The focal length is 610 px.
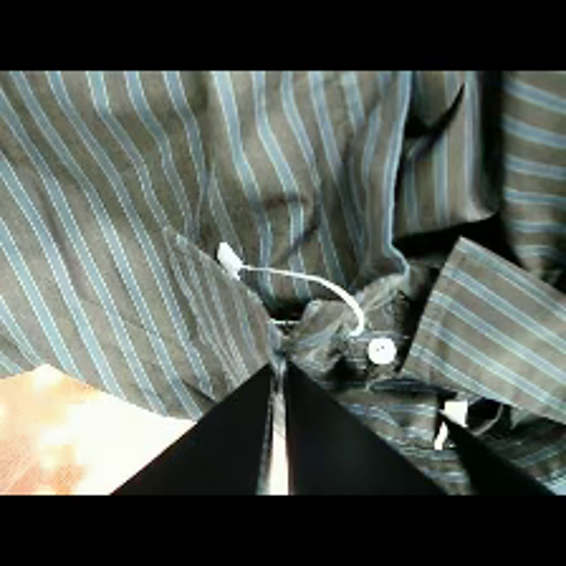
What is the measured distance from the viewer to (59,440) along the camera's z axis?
0.832 feet

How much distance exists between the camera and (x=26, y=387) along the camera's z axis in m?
0.245

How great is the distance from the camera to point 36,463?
25.4 centimetres

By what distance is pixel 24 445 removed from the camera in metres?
0.251

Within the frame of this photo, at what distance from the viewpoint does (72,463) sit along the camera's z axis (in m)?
0.256

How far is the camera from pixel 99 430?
25.5cm
